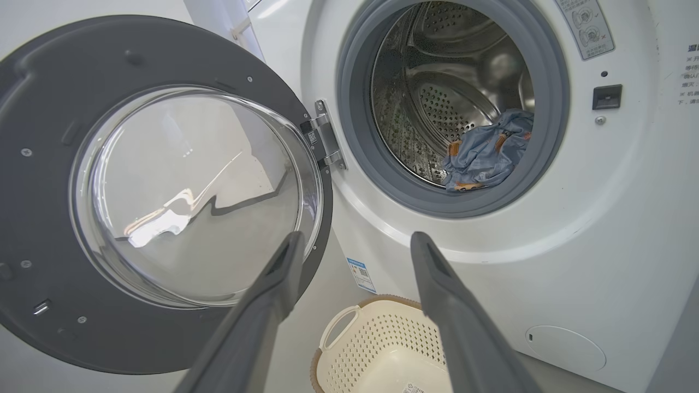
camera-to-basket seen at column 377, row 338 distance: 522 mm.
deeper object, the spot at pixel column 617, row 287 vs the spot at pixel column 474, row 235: The spot at pixel column 474, row 235.
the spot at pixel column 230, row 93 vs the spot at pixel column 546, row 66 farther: The spot at pixel column 230, row 93.
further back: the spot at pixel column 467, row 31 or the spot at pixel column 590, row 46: The spot at pixel column 467, row 31.
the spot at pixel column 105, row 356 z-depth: 248 mm.
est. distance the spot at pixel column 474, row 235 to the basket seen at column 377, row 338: 285 mm.
